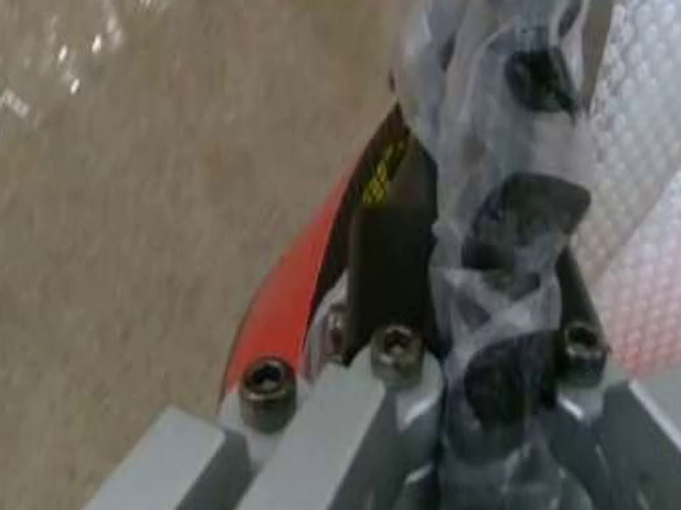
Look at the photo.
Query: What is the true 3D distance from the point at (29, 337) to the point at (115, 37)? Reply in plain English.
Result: The actual distance between the point at (29, 337) and the point at (115, 37) is close to 15 centimeters.
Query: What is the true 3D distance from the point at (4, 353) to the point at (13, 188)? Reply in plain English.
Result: The actual distance between the point at (4, 353) and the point at (13, 188) is close to 7 centimeters.
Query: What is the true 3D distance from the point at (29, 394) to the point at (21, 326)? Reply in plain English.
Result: The actual distance between the point at (29, 394) and the point at (21, 326) is close to 3 centimeters.
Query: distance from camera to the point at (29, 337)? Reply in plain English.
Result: From the viewpoint of this photo, the point at (29, 337) is 39 centimeters away.
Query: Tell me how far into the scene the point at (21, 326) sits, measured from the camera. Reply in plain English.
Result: The point at (21, 326) is at a depth of 39 centimeters.
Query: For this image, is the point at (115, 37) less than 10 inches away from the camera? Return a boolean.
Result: false
